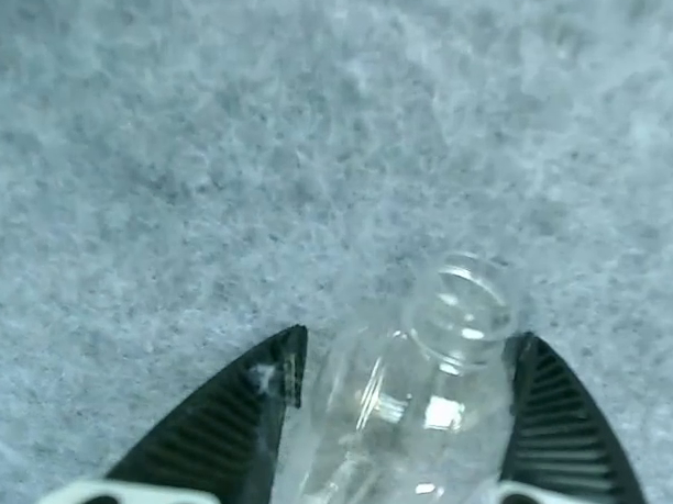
The photo places the open bottle @ <439, 370> at a depth of 4.5 inches.
As far as I can tell, the spot at pixel <268, 410> is 3.9 inches from the camera.
The range from the camera to the spot at pixel <180, 11> is 3.5 inches.
Comparing how far the spot at pixel <594, 193> and the spot at pixel <329, 365> are from the camera, the nearer is the spot at pixel <594, 193>.
